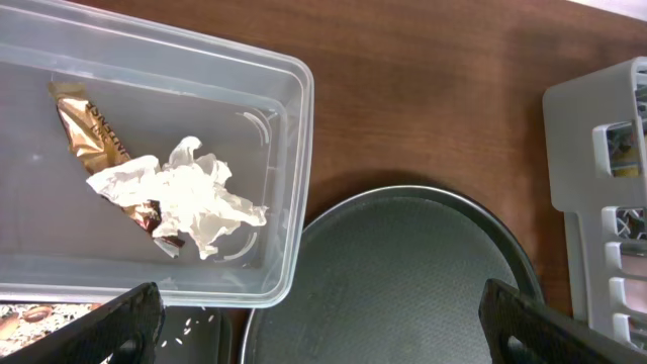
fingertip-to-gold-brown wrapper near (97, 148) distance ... 27.6 centimetres.
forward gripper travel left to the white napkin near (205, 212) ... 16.9 centimetres.
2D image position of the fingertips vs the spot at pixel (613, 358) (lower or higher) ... Higher.
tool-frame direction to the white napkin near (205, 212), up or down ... Down.
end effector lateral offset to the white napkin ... Left 10.1 centimetres.
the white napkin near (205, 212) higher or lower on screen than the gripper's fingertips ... Higher.
